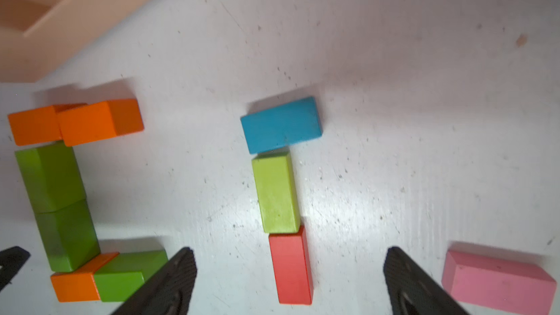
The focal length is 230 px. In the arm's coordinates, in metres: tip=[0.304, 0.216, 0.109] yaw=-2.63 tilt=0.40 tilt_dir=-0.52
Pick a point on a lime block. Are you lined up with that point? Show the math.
Lime block: pixel (276, 192)
Where the gripper would land: (320, 181)
Gap right in the image ≈ -0.034 m
Gap up in the image ≈ -0.006 m
Image right, in the arm's axes = (cos(yaw), sin(yaw)) = (cos(-2.63), sin(-2.63)) = (-0.872, -0.490)
Image up, in the arm's axes = (-sin(yaw), cos(yaw)) = (0.490, -0.872)
Move = gap right × image right + gap up × image up = -0.034 × (-0.872, -0.490) + (-0.006) × (0.490, -0.872) = (0.027, 0.022) m
Target = tip + move = (0.304, 0.216) + (0.027, 0.022) = (0.331, 0.238) m
Length of the move = √(0.027² + 0.022²) = 0.035 m
Lined up (within 0.02 m)? 0.035 ≥ 0.02, so no
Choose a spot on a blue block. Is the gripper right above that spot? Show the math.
Blue block: pixel (281, 123)
Where the gripper would land: (320, 181)
Gap right in the image ≈ -0.028 m
Gap up in the image ≈ 0.047 m
Image right, in the arm's axes = (cos(yaw), sin(yaw)) = (cos(-2.63), sin(-2.63)) = (-0.872, -0.490)
Image up, in the arm's axes = (-sin(yaw), cos(yaw)) = (0.490, -0.872)
Move = gap right × image right + gap up × image up = -0.028 × (-0.872, -0.490) + 0.047 × (0.490, -0.872) = (0.047, -0.027) m
Target = tip + move = (0.304, 0.216) + (0.047, -0.027) = (0.351, 0.189) m
Length of the move = √(0.047² + (-0.027)²) = 0.054 m
Lined up (within 0.02 m)? 0.054 ≥ 0.02, so no
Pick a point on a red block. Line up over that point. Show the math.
Red block: pixel (292, 266)
Where the gripper would land: (320, 181)
Gap right in the image ≈ -0.021 m
Gap up in the image ≈ -0.068 m
Image right, in the arm's axes = (cos(yaw), sin(yaw)) = (cos(-2.63), sin(-2.63)) = (-0.872, -0.490)
Image up, in the arm's axes = (-sin(yaw), cos(yaw)) = (0.490, -0.872)
Move = gap right × image right + gap up × image up = -0.021 × (-0.872, -0.490) + (-0.068) × (0.490, -0.872) = (-0.015, 0.070) m
Target = tip + move = (0.304, 0.216) + (-0.015, 0.070) = (0.289, 0.286) m
Length of the move = √((-0.015)² + 0.070²) = 0.072 m
Lined up to begin with (within 0.02 m)? 0.072 ≥ 0.02, so no
